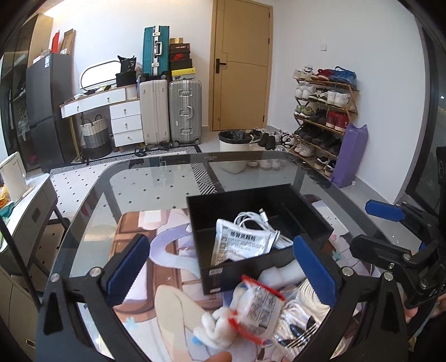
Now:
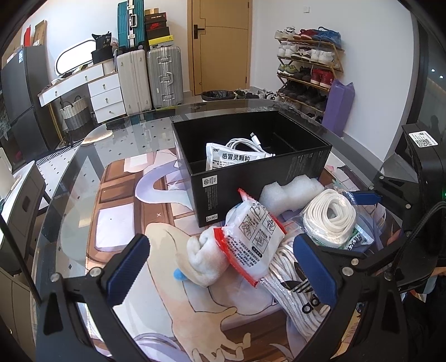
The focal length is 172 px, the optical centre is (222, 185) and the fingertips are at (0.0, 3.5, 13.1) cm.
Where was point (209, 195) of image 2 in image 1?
[214, 278]
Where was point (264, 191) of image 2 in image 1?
[263, 274]
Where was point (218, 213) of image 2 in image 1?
[221, 286]
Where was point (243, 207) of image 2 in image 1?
[248, 296]
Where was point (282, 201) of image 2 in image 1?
[279, 284]
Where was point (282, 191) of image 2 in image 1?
[279, 276]
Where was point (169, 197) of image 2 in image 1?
[179, 263]
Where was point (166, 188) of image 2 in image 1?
[177, 253]
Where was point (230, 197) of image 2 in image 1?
[232, 274]
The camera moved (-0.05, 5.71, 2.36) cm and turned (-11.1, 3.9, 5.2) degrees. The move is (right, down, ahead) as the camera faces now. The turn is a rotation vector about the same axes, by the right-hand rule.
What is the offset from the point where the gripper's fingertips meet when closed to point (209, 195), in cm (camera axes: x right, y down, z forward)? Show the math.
Same point in image 1: (214, 278)
Lens distortion: too large to triangulate
Depth ≈ 15.1 cm
Right of the camera = (x - centre x) × depth / focal length = (209 - 222) × 15.1 / 172 = -1.1 cm
Down from the camera = (y - centre y) × depth / focal length = (195 - 185) × 15.1 / 172 = 0.9 cm
From the fingertips = (right, down, depth) - fingertips = (-1.1, 0.9, 15.1) - (0.0, 3.5, 13.1) = (-1.1, -2.6, 2.0) cm
Is that point where the fingertips would close? no
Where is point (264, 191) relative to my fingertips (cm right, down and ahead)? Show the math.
Same point in image 1: (263, 274)
Lens distortion: too large to triangulate
Depth ≈ 17.2 cm
Right of the camera = (x - centre x) × depth / focal length = (264 - 222) × 17.2 / 172 = 4.2 cm
Down from the camera = (y - centre y) × depth / focal length = (191 - 185) × 17.2 / 172 = 0.6 cm
From the fingertips = (right, down, depth) - fingertips = (4.2, 0.6, 17.2) - (0.0, 3.5, 13.1) = (4.2, -2.9, 4.1) cm
Is that point where the fingertips would close? no
